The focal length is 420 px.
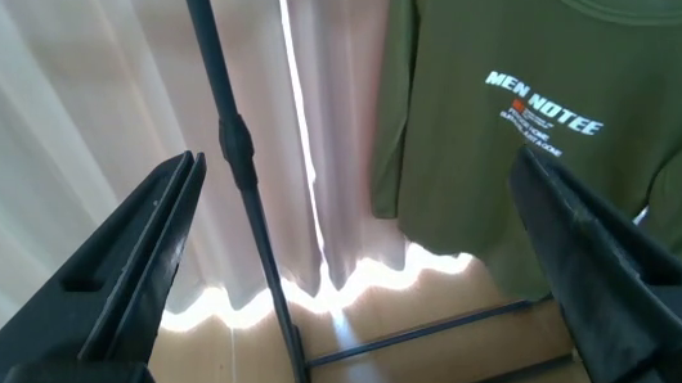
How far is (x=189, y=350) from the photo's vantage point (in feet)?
3.602

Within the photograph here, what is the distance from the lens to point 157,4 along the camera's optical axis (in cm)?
54.0

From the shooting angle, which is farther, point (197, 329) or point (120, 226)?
point (197, 329)

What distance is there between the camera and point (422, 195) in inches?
25.63

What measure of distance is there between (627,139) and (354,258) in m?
0.682

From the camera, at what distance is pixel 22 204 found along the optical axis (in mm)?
721

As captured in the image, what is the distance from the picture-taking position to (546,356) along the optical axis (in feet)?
3.346

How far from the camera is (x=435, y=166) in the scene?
596 millimetres

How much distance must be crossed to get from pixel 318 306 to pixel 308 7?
31.06 inches

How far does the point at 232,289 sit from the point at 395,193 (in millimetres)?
576

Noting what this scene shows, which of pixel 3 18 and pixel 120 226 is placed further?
pixel 3 18

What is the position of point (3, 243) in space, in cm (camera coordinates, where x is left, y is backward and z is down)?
(65.0, -77.0, 10.1)

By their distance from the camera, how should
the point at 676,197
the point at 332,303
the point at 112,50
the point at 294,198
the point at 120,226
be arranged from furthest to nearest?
the point at 332,303 > the point at 294,198 > the point at 112,50 > the point at 676,197 > the point at 120,226

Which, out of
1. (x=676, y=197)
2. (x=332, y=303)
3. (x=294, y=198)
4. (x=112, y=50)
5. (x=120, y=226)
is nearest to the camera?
(x=120, y=226)

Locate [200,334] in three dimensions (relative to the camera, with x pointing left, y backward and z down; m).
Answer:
(0.383, -1.123, 0.389)

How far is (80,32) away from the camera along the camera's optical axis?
0.538m

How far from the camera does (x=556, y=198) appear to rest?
0.146 meters

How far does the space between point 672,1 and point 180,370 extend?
116.8cm

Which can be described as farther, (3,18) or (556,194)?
(3,18)

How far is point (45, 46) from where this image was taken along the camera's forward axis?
0.540 metres

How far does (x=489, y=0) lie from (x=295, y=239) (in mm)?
594

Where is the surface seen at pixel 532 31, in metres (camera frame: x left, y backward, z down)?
(-0.188, -0.411, -0.159)

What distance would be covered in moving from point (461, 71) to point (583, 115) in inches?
5.36
